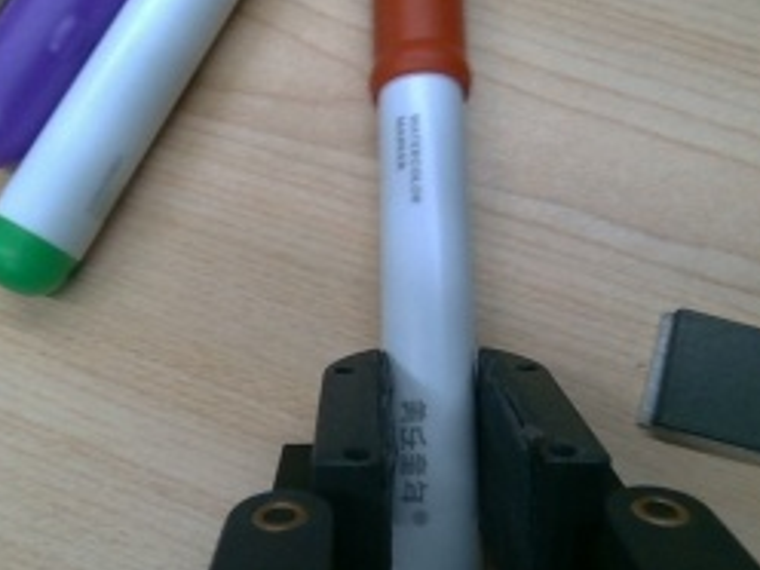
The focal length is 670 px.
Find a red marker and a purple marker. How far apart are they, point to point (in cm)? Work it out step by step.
Red marker: at (418, 72), depth ~ 9.5 cm
Purple marker: at (26, 59), depth ~ 11.2 cm
Offset across the image ~ 6.6 cm
Depth offset = 11.2 - 9.5 = 1.7 cm
Distance = sqrt(offset across the image**2 + depth offset**2) = sqrt(6.6**2 + 1.7**2) = 6.8 cm
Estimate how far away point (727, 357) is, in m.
0.110
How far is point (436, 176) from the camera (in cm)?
9.2
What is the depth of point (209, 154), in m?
0.123
